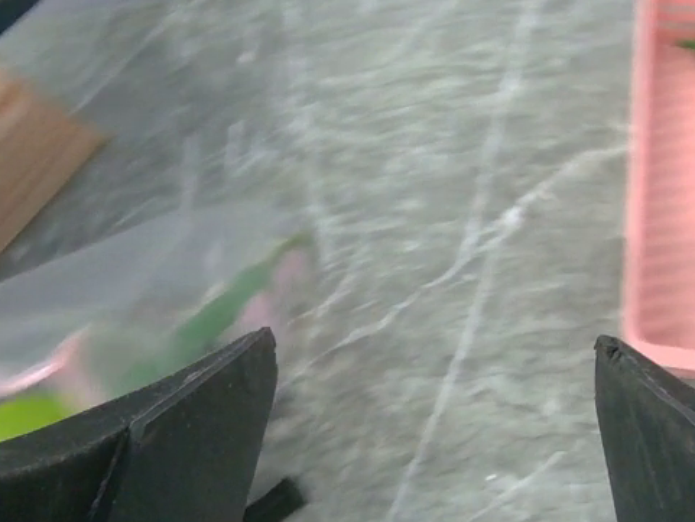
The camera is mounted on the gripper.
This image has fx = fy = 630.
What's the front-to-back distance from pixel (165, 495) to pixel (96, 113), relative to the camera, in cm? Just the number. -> 51.7
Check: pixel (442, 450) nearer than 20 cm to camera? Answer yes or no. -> No.
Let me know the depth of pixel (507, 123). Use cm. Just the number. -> 48.0
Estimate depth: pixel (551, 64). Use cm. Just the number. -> 49.1
